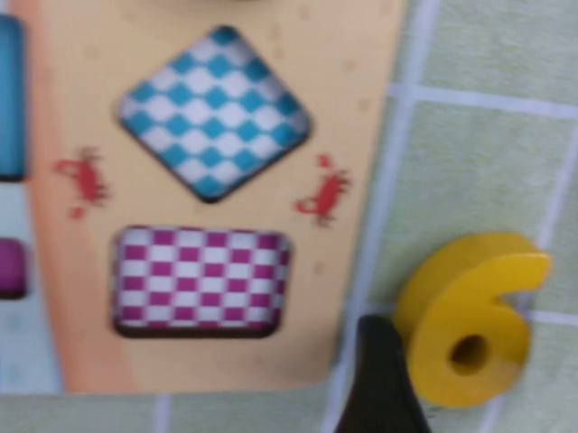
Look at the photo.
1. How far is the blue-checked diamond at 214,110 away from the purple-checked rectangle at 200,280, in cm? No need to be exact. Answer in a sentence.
The distance from the blue-checked diamond at 214,110 to the purple-checked rectangle at 200,280 is 4cm.
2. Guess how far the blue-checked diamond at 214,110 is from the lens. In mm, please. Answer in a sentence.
The camera is separated from the blue-checked diamond at 214,110 by 100mm.
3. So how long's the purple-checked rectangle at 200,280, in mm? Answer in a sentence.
Physically, the purple-checked rectangle at 200,280 is about 35mm in length.
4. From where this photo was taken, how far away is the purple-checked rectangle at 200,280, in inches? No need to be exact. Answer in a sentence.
The camera sees the purple-checked rectangle at 200,280 at a depth of 4in.
